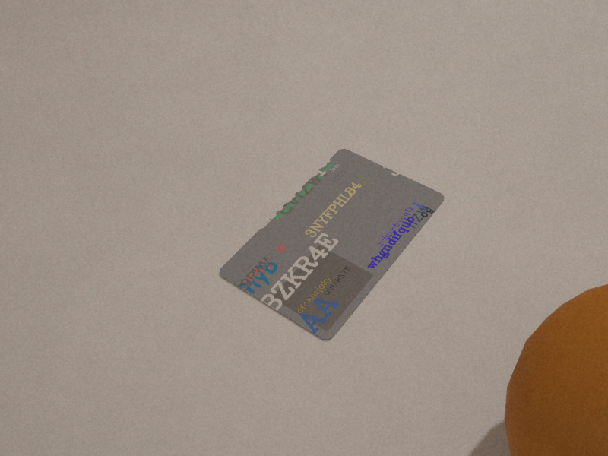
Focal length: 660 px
For this image, is the spot at (403, 236) less than 60 cm away from the camera? (Y/N) Y
What's nearer the camera in this picture, the spot at (212, 44) or the card @ (332, 242)? card @ (332, 242)
depth from camera for the spot at (369, 203)
In centimetres, please. 27.8
Estimate the distance between the camera and the spot at (161, 168). In centimetres, please. 29.9
What distance separates the spot at (600, 277) from the camera (centimetres)? 24.8
I want to know how far the spot at (163, 131) is from the camera. In centimetres, please. 31.5
Depth to the spot at (89, 45), please. In centimetres, please. 36.5
